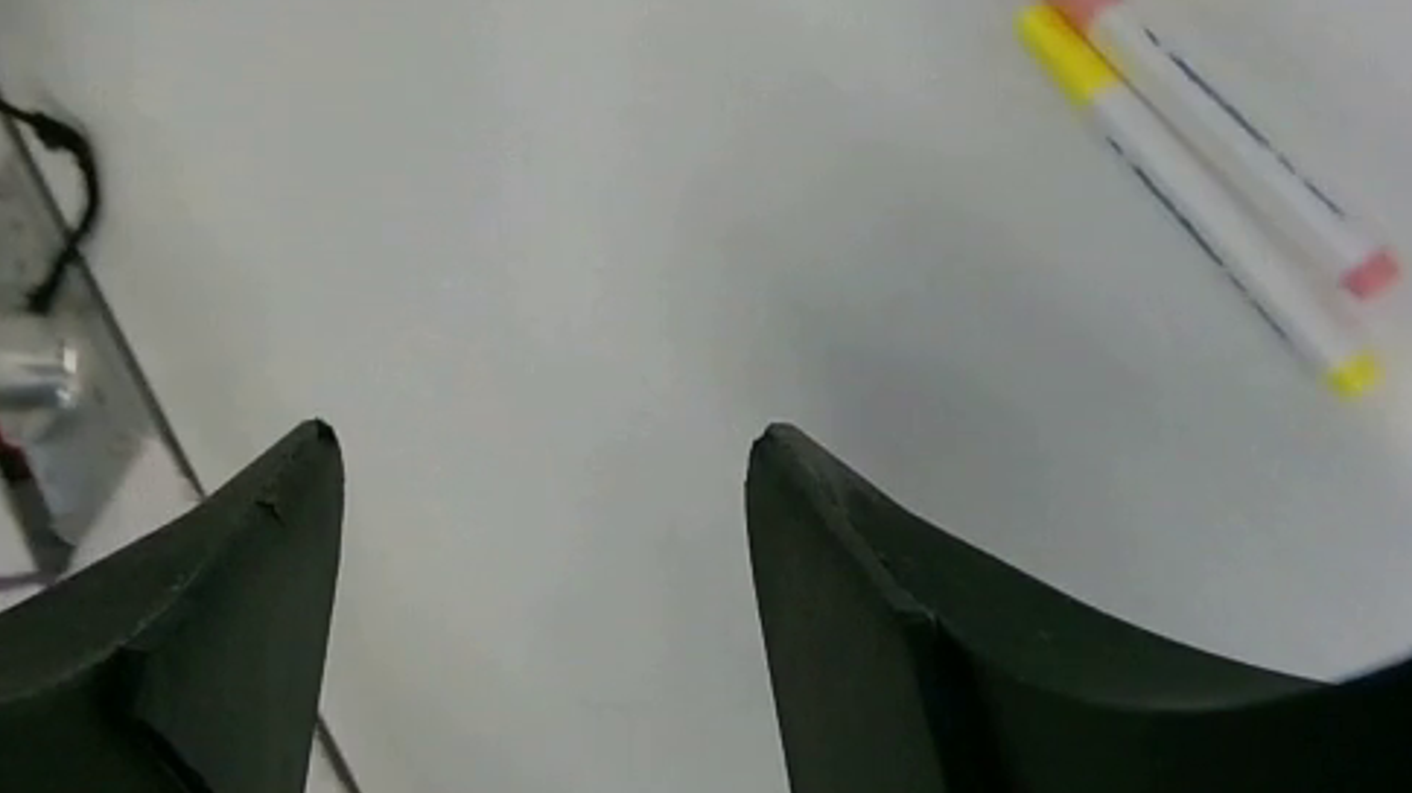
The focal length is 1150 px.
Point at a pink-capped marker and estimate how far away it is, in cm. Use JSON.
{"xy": [1171, 86], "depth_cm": 28.5}
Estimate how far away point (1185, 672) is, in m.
0.070
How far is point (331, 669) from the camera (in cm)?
46.1
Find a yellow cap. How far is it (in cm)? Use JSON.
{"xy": [1075, 62], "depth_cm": 29.6}
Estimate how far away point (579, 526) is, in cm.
39.1
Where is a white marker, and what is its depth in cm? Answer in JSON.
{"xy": [1217, 223], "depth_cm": 27.9}
